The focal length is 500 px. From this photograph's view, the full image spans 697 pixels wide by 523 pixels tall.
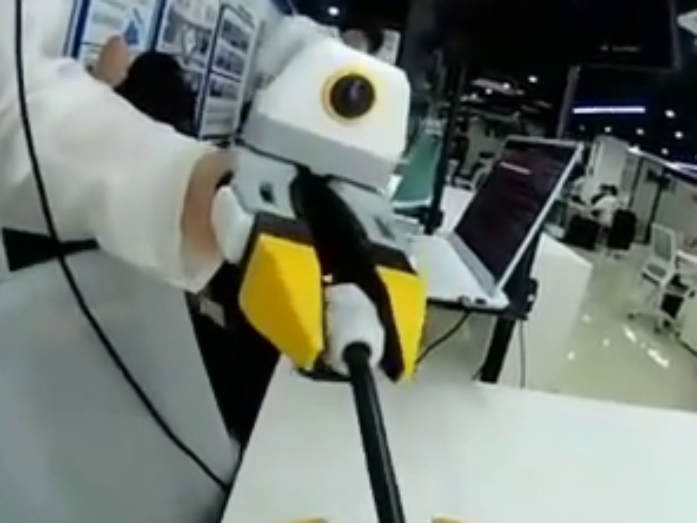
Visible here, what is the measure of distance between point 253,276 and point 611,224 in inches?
230.75

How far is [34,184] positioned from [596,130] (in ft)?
19.280

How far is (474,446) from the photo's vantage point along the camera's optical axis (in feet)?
1.873

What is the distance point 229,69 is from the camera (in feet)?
12.400

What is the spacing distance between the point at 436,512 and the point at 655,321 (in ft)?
15.022

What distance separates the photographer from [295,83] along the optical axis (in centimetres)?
22.2

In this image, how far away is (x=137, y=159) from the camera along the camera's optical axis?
307 millimetres

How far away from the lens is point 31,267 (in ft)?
0.904

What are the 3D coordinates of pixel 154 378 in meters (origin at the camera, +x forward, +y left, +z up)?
(0.378, 0.161, -0.092)

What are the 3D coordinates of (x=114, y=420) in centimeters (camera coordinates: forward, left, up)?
(32.3, 17.4, -11.2)

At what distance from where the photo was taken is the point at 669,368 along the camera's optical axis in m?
3.078

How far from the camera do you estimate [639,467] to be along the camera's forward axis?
559 mm

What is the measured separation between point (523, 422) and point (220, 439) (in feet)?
1.389

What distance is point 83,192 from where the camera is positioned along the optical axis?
30.7cm

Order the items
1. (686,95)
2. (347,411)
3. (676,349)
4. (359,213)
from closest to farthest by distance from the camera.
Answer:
(359,213), (347,411), (676,349), (686,95)

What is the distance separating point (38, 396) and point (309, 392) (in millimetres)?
410

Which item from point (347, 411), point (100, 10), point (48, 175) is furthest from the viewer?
point (100, 10)

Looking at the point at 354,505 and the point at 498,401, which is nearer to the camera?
the point at 354,505

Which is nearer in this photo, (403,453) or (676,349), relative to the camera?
(403,453)

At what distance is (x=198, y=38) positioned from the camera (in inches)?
120.75

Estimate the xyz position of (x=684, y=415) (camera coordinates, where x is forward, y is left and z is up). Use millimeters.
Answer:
(732, -617, -275)

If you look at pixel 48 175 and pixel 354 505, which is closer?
pixel 48 175

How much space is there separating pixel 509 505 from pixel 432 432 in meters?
0.148
